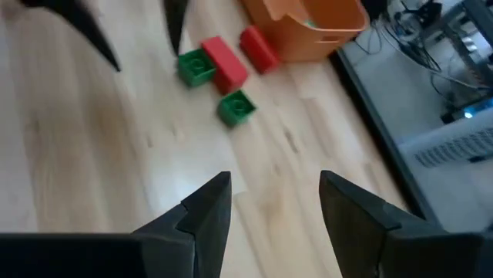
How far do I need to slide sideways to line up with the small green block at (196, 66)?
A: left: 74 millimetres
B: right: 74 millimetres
A
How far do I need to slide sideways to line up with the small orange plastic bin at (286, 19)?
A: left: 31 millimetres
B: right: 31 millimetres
B
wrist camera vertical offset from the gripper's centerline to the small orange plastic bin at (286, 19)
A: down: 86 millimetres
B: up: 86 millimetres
B
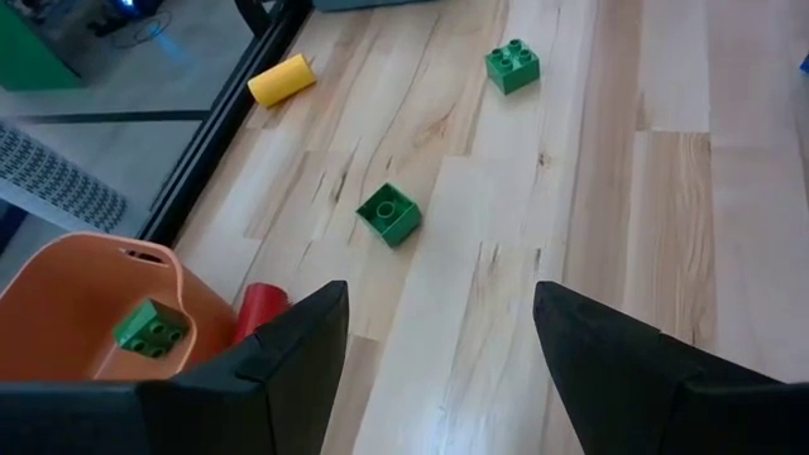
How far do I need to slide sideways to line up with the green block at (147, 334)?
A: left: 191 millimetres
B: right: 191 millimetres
A
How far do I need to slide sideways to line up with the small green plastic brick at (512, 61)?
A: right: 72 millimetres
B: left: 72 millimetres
A
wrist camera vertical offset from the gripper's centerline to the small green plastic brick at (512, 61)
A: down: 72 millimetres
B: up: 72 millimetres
B
